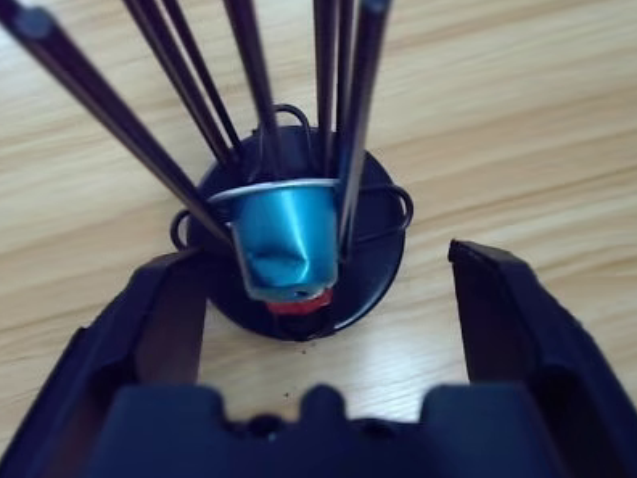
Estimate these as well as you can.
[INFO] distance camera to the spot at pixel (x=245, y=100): 26.4 centimetres
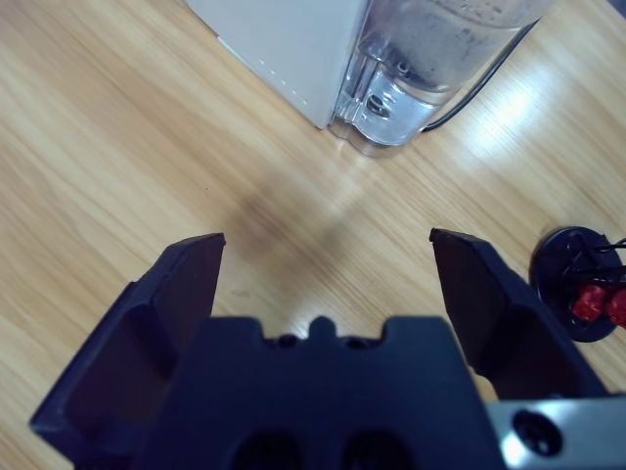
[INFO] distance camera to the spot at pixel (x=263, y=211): 24.4 centimetres
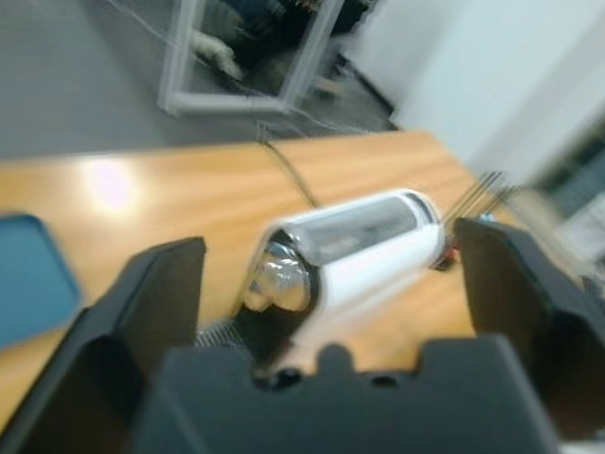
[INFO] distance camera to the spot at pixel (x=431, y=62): 269.3 centimetres
